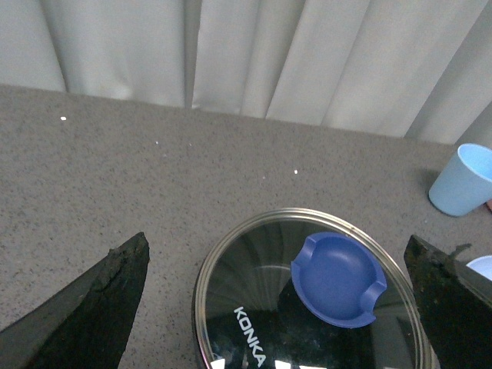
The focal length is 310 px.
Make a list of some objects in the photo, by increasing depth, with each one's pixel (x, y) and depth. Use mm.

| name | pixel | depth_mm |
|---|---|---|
| blue bowl | [337, 279] | 191 |
| light blue cup | [465, 184] | 403 |
| white curtain | [420, 69] | 463 |

